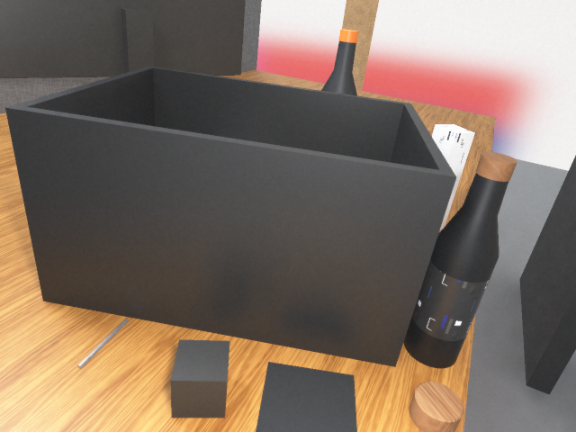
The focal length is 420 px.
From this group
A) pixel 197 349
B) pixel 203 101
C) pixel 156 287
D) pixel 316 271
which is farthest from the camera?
pixel 203 101

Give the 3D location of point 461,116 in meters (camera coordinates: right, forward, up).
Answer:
(0.691, 1.667, 0.396)

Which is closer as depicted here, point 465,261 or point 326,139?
point 465,261

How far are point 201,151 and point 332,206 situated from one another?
0.126 m

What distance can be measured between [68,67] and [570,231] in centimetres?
184.8

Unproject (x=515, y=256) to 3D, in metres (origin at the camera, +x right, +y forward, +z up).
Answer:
(1.390, 2.559, -0.251)

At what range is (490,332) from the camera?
6.244 ft

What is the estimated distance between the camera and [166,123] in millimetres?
666

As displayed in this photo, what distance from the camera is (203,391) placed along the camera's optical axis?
353mm

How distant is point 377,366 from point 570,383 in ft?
5.548

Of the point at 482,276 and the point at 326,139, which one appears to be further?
the point at 326,139

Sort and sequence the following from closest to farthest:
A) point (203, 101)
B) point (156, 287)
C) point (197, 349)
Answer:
point (197, 349) → point (156, 287) → point (203, 101)

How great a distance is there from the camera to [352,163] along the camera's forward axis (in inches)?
13.95

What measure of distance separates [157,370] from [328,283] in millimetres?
187

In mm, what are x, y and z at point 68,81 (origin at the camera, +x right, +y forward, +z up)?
(-624, 1190, 383)

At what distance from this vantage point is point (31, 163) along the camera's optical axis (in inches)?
15.63

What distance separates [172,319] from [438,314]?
0.931 ft

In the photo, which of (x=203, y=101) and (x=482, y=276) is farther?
(x=203, y=101)

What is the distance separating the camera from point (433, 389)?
1.296 ft

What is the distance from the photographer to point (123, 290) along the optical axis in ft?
1.483

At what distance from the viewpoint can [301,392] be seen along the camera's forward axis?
0.402 m

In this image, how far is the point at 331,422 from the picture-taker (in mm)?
377

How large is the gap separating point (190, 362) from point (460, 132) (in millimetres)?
490
